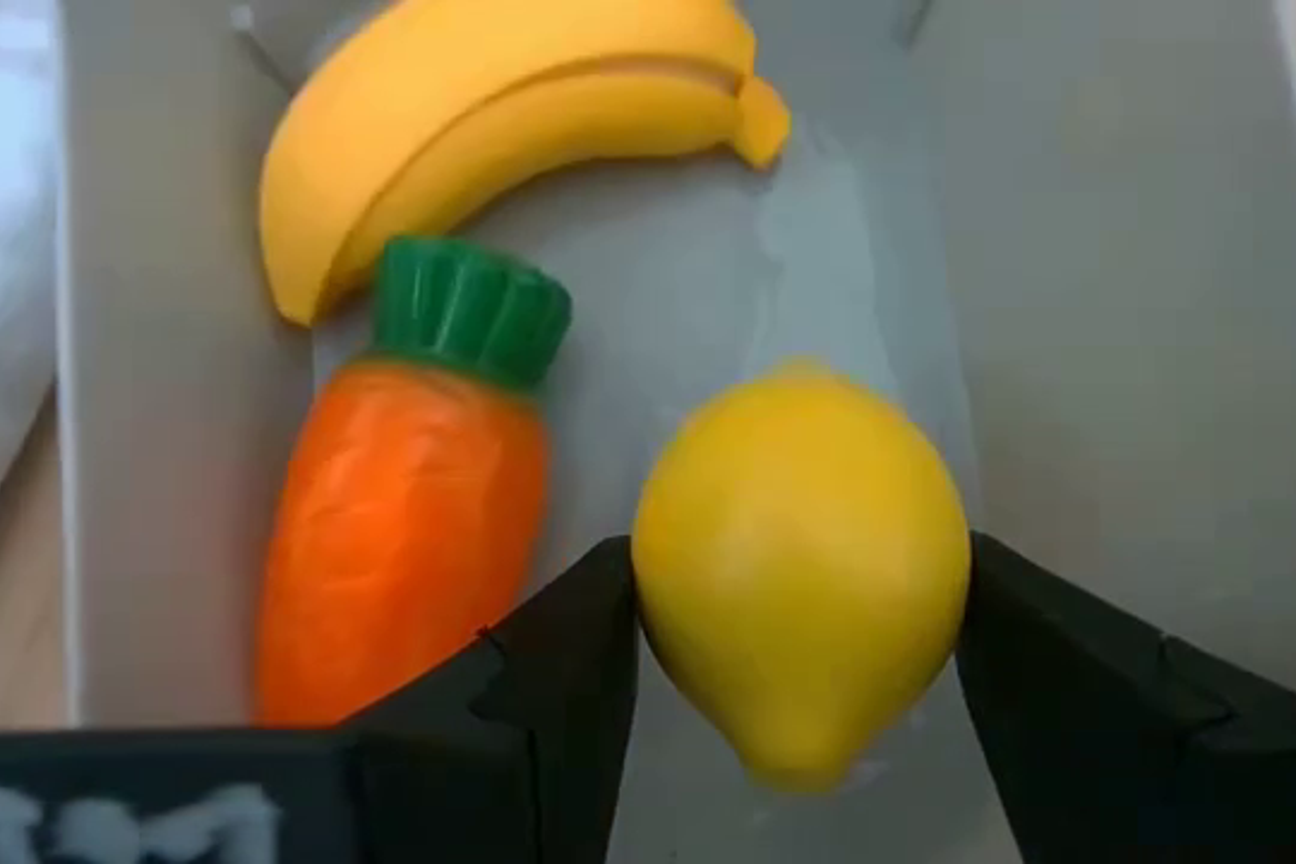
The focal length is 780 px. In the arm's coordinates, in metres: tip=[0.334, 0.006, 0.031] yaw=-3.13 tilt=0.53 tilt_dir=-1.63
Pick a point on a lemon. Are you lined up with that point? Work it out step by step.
Lemon: pixel (802, 570)
Spot straight below the gripper: (794, 569)
Error right in the picture ≈ -0.004 m
Error up in the picture ≈ 0.000 m
Picture right, in the arm's axes = (cos(yaw), sin(yaw)) = (cos(-3.13), sin(-3.13)) = (-1.000, -0.012)
Picture up, in the arm's axes = (-sin(yaw), cos(yaw)) = (0.012, -1.000)
Move = error right × picture right + error up × picture up = -0.004 × (-1.000, -0.012) + 0.000 × (0.012, -1.000) = (0.004, 0.000) m
New position = tip + move = (0.334, 0.006) + (0.004, 0.000) = (0.338, 0.006) m
Length of the move = √(0.004² + 0.000²) = 0.004 m
Lined up (within 0.02 m)? 0.004 < 0.02, so yes
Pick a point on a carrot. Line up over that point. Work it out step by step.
Carrot: pixel (404, 529)
Spot straight below the gripper: (794, 569)
Error right in the picture ≈ -0.055 m
Error up in the picture ≈ 0.006 m
Picture right, in the arm's axes = (cos(yaw), sin(yaw)) = (cos(-3.13), sin(-3.13)) = (-1.000, -0.012)
Picture up, in the arm's axes = (-sin(yaw), cos(yaw)) = (0.012, -1.000)
Move = error right × picture right + error up × picture up = -0.055 × (-1.000, -0.012) + 0.006 × (0.012, -1.000) = (0.055, -0.005) m
New position = tip + move = (0.334, 0.006) + (0.055, -0.005) = (0.389, 0.001) m
Length of the move = √(0.055² + (-0.005)²) = 0.055 m
Lined up already (within 0.02 m)? 0.055 ≥ 0.02, so no
